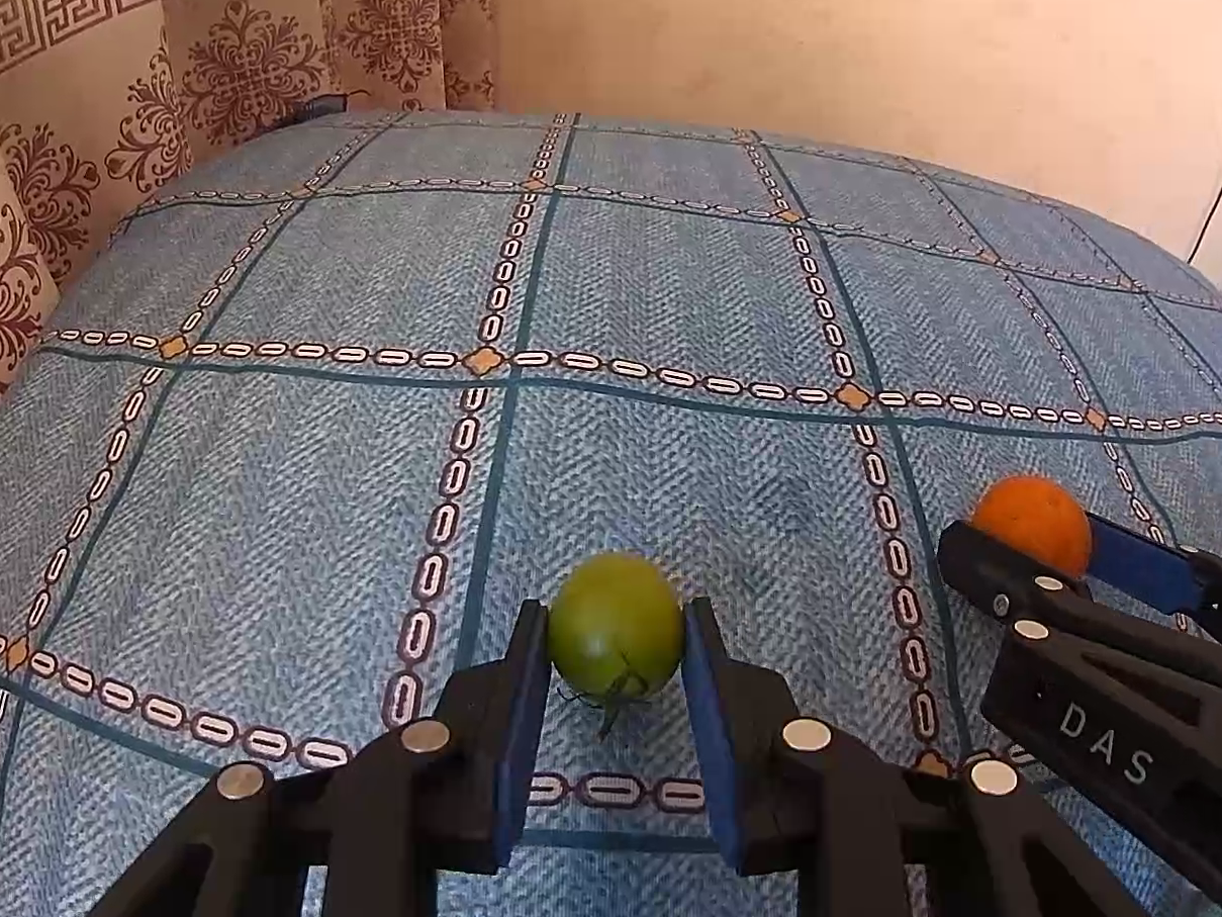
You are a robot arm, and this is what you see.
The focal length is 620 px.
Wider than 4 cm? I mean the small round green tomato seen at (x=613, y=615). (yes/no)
no
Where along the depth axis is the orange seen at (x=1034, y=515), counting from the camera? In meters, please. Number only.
0.144
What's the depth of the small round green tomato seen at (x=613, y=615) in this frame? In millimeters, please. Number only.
110
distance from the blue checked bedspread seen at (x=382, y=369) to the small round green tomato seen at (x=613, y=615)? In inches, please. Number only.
5.1
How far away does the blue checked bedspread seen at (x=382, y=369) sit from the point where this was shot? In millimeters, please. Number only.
195
